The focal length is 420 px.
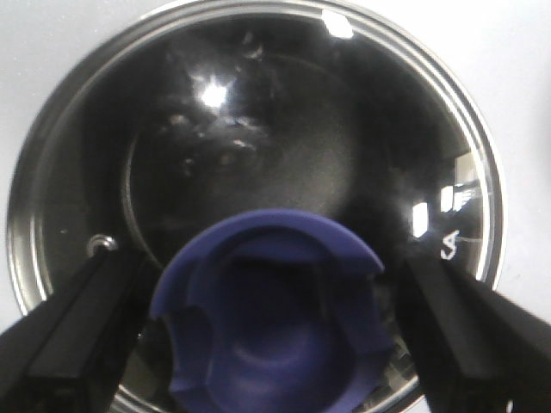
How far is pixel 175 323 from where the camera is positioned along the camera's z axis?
0.325 ft

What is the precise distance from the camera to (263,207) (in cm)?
23.3

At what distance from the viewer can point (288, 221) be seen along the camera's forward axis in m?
0.093

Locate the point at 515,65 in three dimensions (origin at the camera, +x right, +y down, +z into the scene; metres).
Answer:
(0.129, -0.066, 0.230)

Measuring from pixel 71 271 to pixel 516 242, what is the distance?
0.242 metres

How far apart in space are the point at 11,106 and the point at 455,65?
0.232 m

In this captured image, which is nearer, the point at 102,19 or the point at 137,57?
the point at 137,57

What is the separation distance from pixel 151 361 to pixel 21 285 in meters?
0.056

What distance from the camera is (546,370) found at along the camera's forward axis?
2.66 inches

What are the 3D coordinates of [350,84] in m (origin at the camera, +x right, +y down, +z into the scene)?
(0.037, -0.052, 0.213)

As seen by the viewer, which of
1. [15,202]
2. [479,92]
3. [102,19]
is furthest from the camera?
[479,92]

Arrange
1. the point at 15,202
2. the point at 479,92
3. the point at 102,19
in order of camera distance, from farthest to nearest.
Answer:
the point at 479,92
the point at 102,19
the point at 15,202

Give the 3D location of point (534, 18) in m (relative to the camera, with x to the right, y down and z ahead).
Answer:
(0.136, -0.089, 0.225)

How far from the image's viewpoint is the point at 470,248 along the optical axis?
7.50 inches

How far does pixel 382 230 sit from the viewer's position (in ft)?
0.722

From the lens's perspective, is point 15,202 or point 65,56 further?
point 65,56

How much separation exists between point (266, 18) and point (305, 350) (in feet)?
0.387

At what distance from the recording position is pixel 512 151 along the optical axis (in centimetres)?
24.2

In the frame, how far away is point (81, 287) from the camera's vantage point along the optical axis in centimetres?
9.1

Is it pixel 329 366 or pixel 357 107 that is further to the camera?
pixel 357 107

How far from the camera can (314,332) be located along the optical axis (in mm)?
106

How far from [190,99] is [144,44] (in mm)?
68

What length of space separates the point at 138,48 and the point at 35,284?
87mm
